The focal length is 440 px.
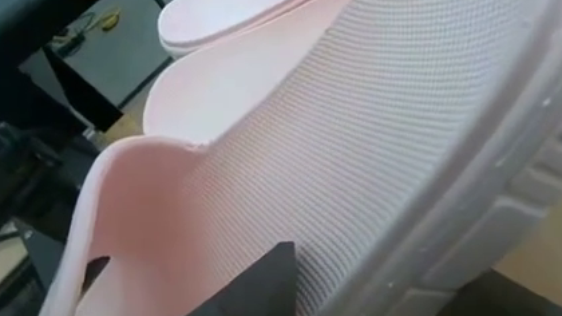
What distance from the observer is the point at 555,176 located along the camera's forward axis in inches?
2.87

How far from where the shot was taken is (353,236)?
103mm

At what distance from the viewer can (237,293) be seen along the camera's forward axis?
7.6cm

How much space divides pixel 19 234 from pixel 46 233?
6.0cm

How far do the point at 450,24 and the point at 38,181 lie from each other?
42.6cm

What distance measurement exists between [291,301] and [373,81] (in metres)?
0.068

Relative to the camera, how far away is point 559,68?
65mm

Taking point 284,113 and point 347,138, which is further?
point 284,113

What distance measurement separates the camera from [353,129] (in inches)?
4.87

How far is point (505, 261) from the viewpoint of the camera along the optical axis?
0.850ft

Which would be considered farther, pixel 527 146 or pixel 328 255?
pixel 328 255

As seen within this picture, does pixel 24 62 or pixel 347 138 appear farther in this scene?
pixel 24 62

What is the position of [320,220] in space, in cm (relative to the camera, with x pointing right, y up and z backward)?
(1.1, -1.7, -11.8)

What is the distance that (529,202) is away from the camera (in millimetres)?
75

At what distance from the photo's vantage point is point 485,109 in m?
0.071

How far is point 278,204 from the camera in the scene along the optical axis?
138 mm

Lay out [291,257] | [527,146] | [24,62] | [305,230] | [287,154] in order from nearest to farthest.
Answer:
[527,146] < [291,257] < [305,230] < [287,154] < [24,62]

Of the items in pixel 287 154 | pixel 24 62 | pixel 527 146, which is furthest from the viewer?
pixel 24 62

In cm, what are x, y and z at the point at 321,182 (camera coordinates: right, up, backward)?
(1.2, -0.7, -12.5)

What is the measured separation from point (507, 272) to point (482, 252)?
211 millimetres

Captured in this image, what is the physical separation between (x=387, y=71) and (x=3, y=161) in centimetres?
38.6

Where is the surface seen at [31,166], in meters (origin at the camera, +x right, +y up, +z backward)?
(-0.229, -0.009, -0.425)

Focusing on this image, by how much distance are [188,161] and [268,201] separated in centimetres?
5.5
